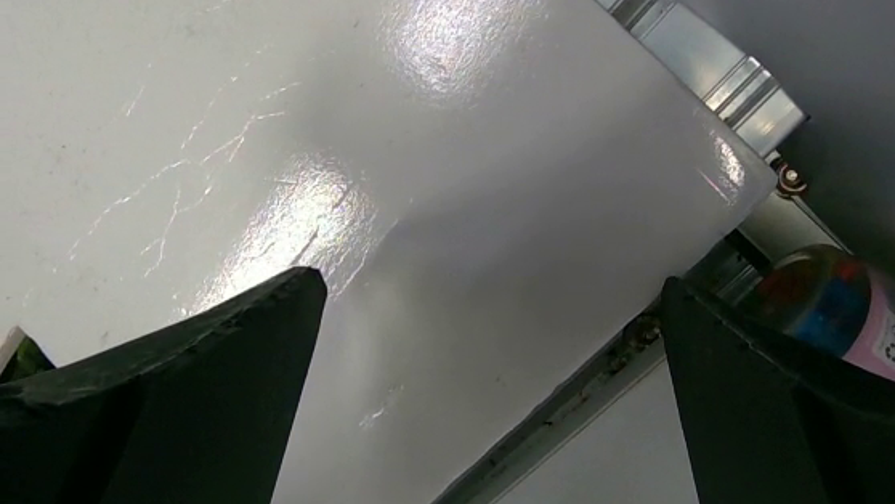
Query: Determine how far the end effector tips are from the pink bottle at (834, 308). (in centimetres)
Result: 7.5 cm.
